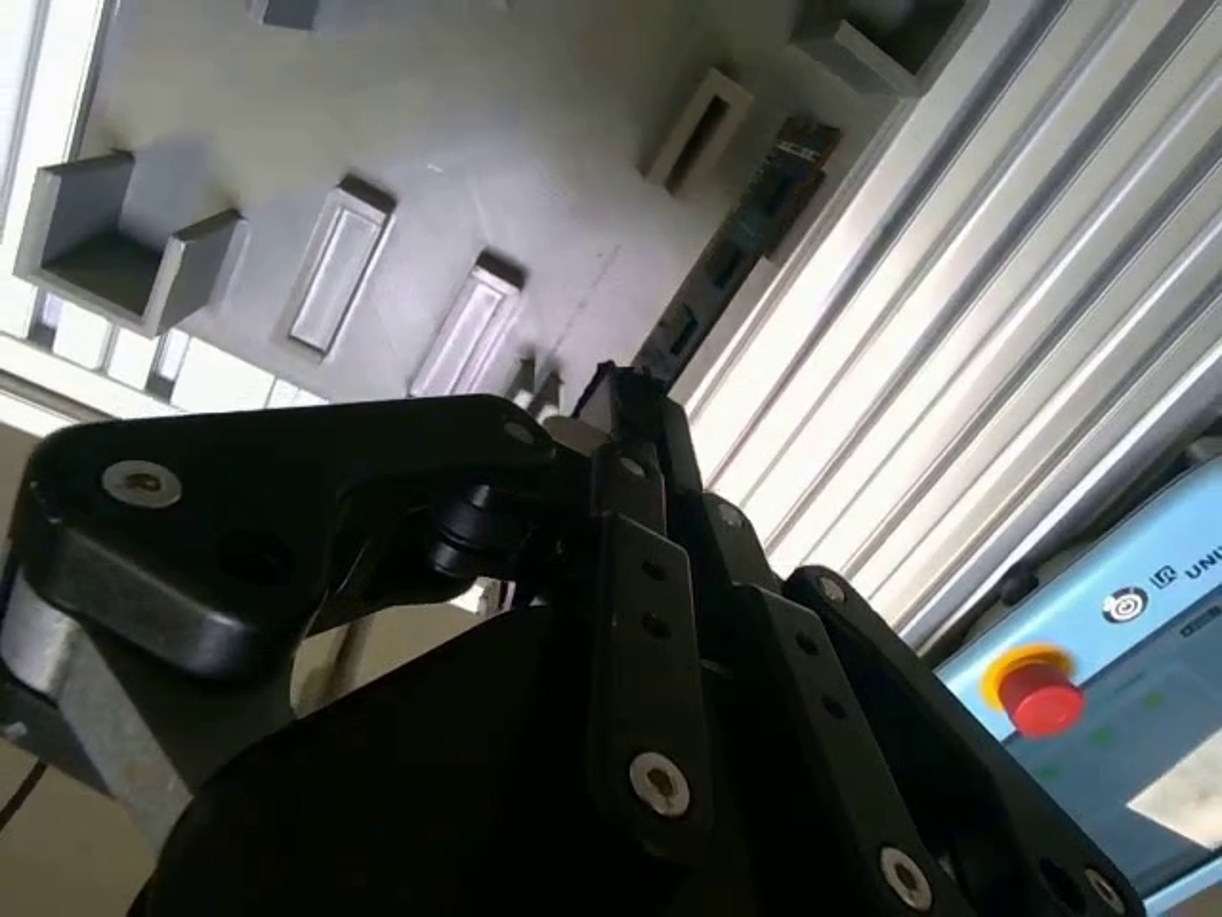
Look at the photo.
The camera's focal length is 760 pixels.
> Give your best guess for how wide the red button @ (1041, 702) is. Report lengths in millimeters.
approximately 26 millimeters
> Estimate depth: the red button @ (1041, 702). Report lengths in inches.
approximately 11.6 inches
